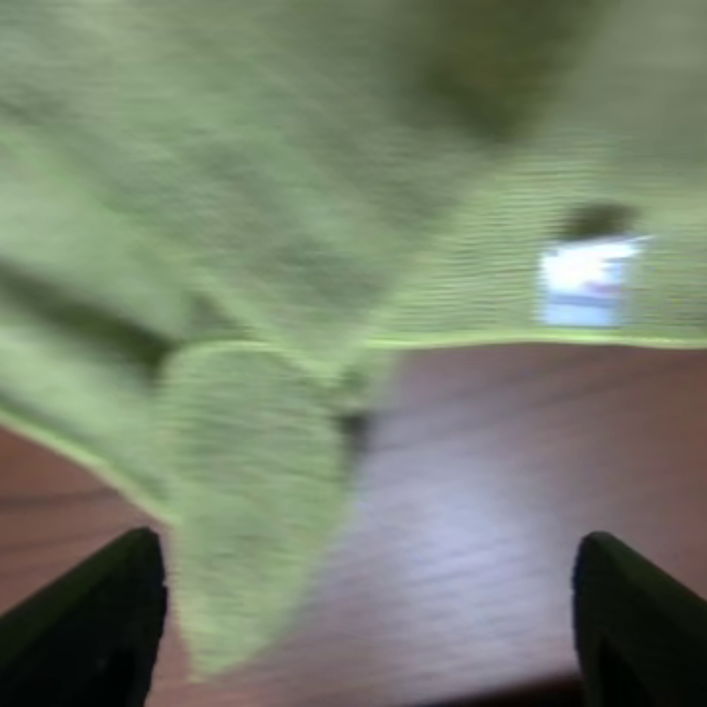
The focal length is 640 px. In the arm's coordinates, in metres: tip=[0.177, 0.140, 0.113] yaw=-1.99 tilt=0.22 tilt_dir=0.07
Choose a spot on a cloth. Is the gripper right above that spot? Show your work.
Cloth: pixel (122, 215)
Going straight down, the gripper lands at: (404, 369)
Offset right in the image ≈ -0.097 m
Offset up in the image ≈ 0.051 m
Image right, in the arm's axes = (cos(yaw), sin(yaw)) = (cos(-1.99), sin(-1.99)) = (-0.407, -0.913)
Image up, in the arm's axes = (-sin(yaw), cos(yaw)) = (0.913, -0.407)
Move = offset right × image right + offset up × image up = -0.097 × (-0.407, -0.913) + 0.051 × (0.913, -0.407) = (0.086, 0.068) m
Target = tip + move = (0.177, 0.140) + (0.086, 0.068) = (0.263, 0.208) m
Distance to move = √(0.086² + 0.068²) = 0.110 m
Lined up (within 0.02 m)? 0.110 ≥ 0.02, so no
